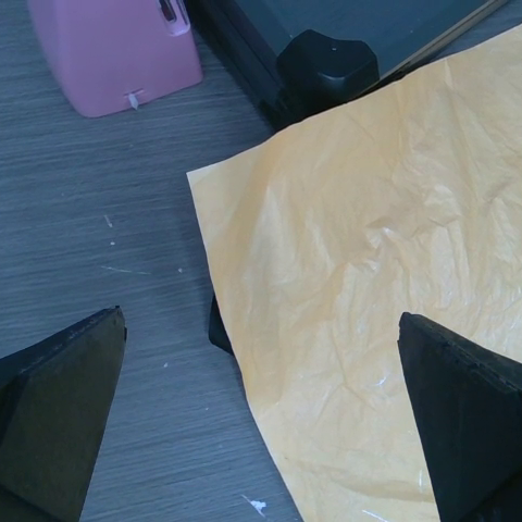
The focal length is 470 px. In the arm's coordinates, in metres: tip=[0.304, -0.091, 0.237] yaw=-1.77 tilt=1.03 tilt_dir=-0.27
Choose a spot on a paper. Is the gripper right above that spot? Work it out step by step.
Paper: pixel (497, 200)
Going straight down, the gripper lands at: (234, 328)
Gap right in the image ≈ 0.226 m
Gap up in the image ≈ 0.110 m
Image right, in the arm's axes = (cos(yaw), sin(yaw)) = (cos(-1.77), sin(-1.77)) = (-0.198, -0.980)
Image up, in the arm's axes = (-sin(yaw), cos(yaw)) = (0.980, -0.198)
Move = gap right × image right + gap up × image up = 0.226 × (-0.198, -0.980) + 0.110 × (0.980, -0.198) = (0.063, -0.243) m
Target = tip + move = (0.304, -0.091) + (0.063, -0.243) = (0.367, -0.334) m
Length of the move = √(0.063² + (-0.243)²) = 0.251 m
Lined up (within 0.02 m)? 0.251 ≥ 0.02, so no
